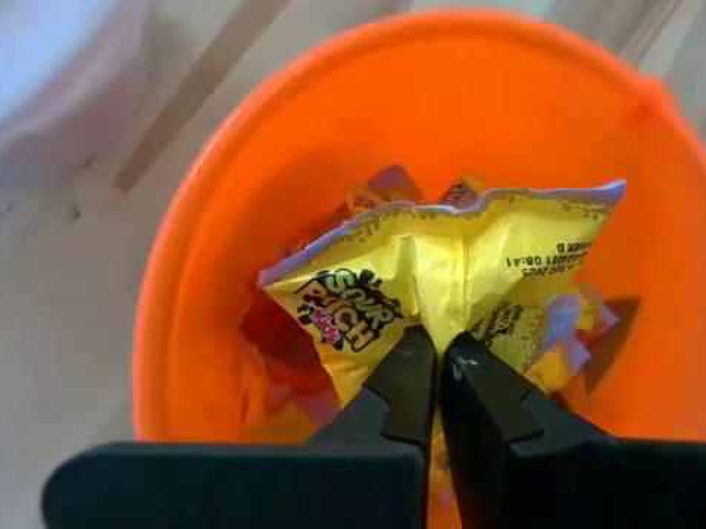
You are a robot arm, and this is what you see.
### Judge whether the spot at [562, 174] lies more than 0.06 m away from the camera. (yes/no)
Yes

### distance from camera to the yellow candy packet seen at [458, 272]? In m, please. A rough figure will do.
0.10

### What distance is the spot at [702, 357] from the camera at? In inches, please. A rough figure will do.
5

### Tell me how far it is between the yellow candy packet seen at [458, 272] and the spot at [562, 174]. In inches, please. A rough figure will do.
3

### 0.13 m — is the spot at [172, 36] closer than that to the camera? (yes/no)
No

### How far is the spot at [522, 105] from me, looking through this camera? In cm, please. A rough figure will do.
13

